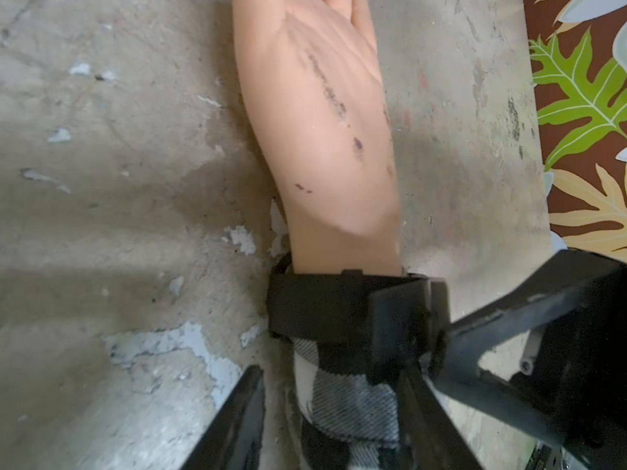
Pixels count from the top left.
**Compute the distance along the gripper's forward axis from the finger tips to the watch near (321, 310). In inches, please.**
approx. 1.0 in

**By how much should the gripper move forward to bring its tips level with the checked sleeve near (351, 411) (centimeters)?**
approx. 0.8 cm

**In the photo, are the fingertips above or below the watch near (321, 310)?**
below

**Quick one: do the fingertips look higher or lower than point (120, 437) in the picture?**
higher

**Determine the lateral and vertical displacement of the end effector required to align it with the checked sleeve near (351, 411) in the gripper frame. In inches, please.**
right: 0.2 in, then down: 0.9 in

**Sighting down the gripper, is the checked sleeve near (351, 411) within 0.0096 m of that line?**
no

